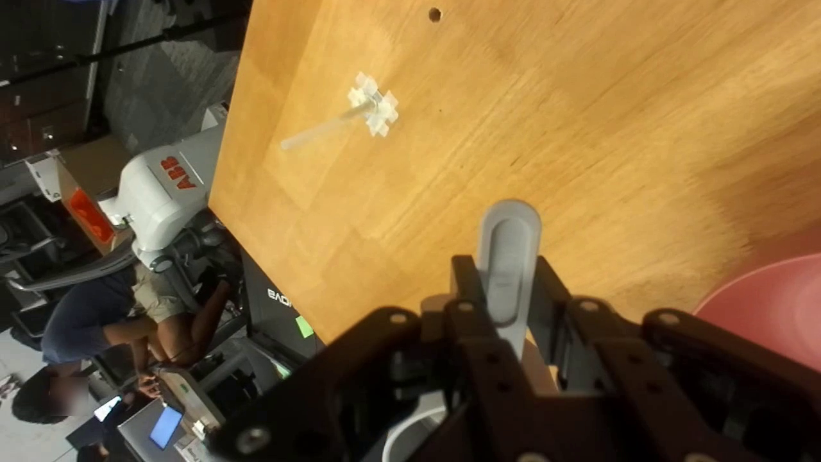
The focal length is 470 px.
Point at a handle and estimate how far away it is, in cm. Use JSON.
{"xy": [510, 269], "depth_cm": 15.6}
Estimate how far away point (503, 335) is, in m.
0.161
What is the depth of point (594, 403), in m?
0.094
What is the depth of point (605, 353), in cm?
10.0
